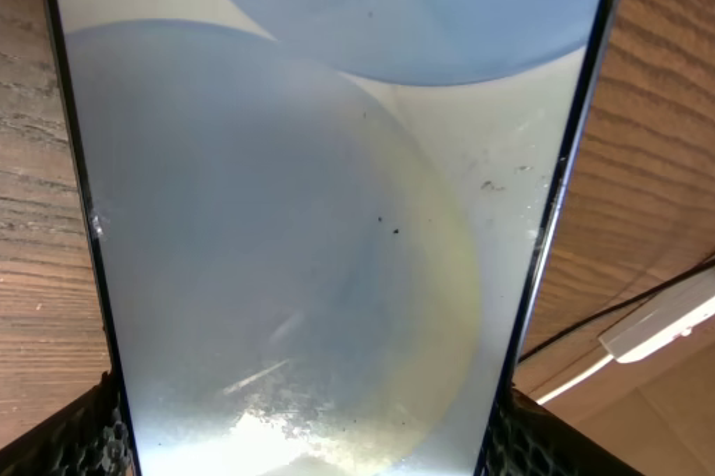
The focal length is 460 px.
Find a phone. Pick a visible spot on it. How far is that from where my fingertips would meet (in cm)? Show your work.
Where the fingertips would meet: pixel (307, 408), depth ≈ 9.5 cm
Phone: pixel (298, 233), depth ≈ 7.5 cm
Ahead = object depth - fingertip depth = 7.5 - 9.5 = -2.0 cm
Right of the fingertips ≈ -0.1 cm
Down from the fingertips ≈ -3.6 cm
Distance = √(ahead² + right² + down²) = √((-2.0)² + (-0.1)² + (-3.6)²) = 4.1 cm
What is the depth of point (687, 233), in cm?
28.7
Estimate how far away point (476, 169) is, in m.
0.071
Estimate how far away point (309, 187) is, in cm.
7.2
